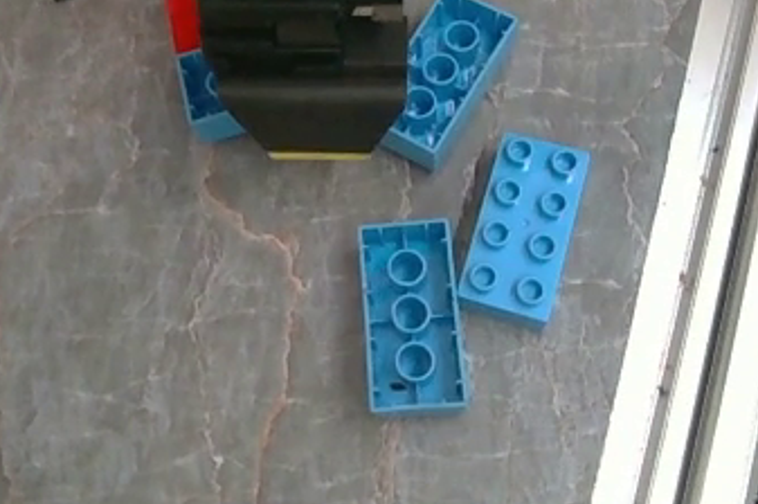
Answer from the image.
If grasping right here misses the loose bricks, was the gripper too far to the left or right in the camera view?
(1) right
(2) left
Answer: (2)
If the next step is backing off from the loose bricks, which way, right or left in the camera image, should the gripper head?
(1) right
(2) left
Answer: (2)
